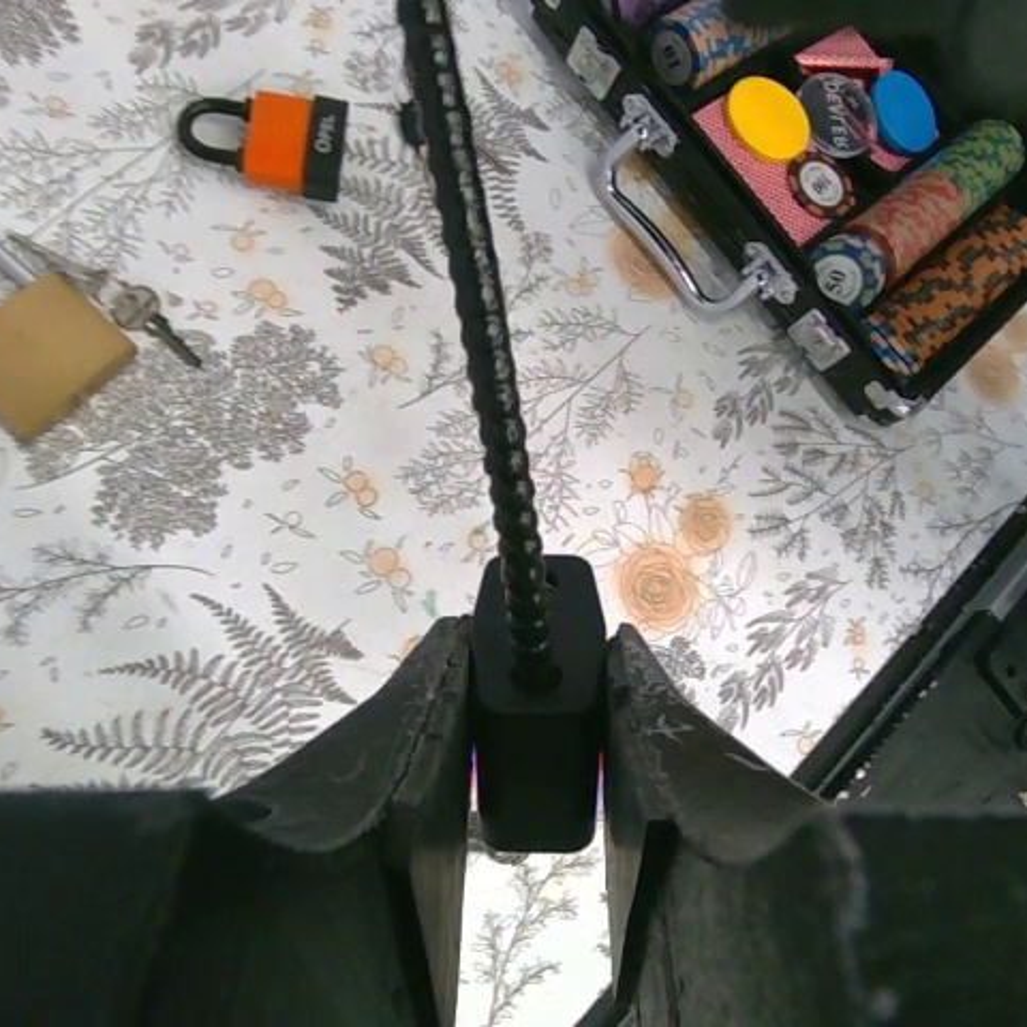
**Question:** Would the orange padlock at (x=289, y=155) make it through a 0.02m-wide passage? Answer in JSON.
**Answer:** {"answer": false}

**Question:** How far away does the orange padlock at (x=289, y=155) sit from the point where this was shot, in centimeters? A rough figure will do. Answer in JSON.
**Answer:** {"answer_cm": 40}

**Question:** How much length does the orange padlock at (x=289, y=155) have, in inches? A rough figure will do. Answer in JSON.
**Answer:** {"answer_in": 3}

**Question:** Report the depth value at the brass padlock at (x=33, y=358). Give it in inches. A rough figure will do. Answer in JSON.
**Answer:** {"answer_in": 14}

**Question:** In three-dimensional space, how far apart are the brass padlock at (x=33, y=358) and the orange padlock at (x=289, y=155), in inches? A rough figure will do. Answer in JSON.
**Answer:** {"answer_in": 5}

